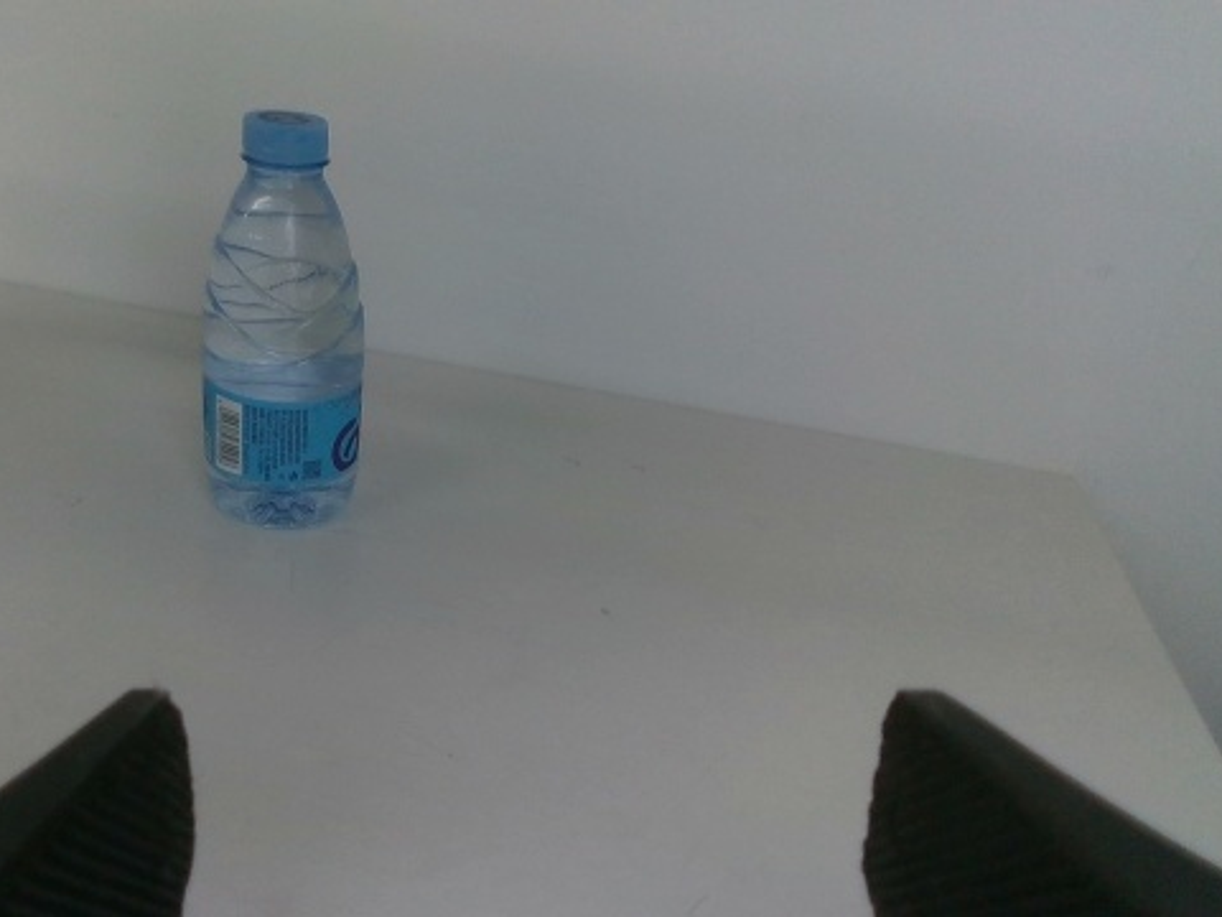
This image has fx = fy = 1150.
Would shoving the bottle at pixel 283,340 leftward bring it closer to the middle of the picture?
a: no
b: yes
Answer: a
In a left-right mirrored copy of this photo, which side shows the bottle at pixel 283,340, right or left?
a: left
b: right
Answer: b
